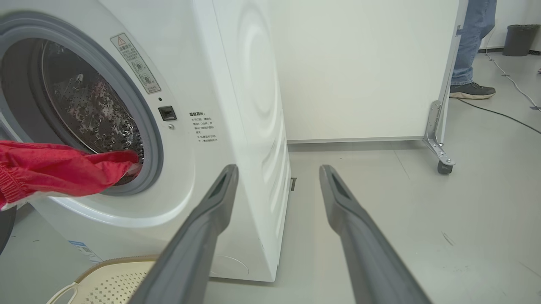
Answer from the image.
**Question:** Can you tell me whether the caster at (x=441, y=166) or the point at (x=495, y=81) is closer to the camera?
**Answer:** caster at (x=441, y=166)

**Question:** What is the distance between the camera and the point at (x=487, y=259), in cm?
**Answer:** 48

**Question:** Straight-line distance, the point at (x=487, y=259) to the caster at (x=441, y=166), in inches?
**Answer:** 14

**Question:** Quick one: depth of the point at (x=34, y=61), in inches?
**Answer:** 14

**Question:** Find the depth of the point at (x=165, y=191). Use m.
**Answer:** 0.40

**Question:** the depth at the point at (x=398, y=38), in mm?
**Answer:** 684

